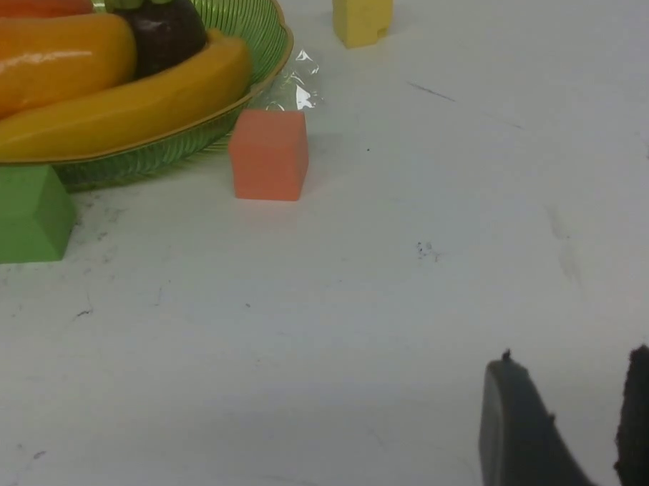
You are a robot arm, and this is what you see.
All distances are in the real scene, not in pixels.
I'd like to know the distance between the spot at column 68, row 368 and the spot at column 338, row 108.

0.232 m

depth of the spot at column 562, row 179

0.353 m

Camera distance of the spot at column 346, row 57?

0.469 m

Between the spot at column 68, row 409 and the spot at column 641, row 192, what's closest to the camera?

The spot at column 68, row 409

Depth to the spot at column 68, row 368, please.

0.279 m

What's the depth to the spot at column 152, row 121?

0.368 m

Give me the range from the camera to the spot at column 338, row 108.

0.420 m

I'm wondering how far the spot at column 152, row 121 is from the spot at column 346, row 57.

0.165 m

